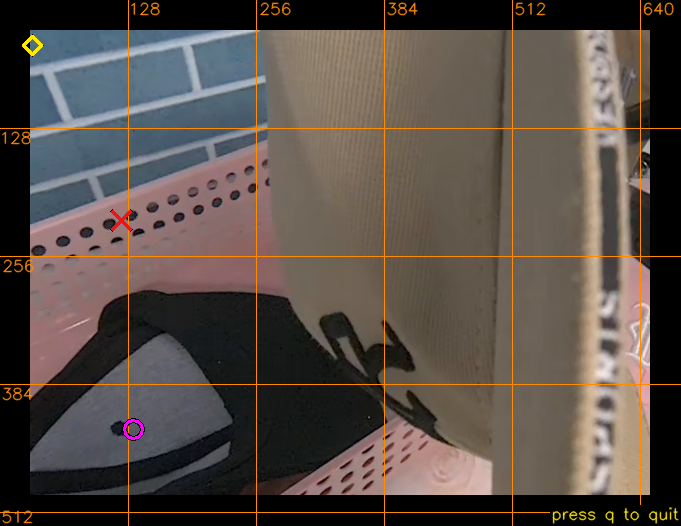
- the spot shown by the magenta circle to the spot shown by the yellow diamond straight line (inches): 9.6
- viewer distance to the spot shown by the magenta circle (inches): 17.0
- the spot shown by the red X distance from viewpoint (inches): 19.2
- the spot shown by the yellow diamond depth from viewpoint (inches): 19.1
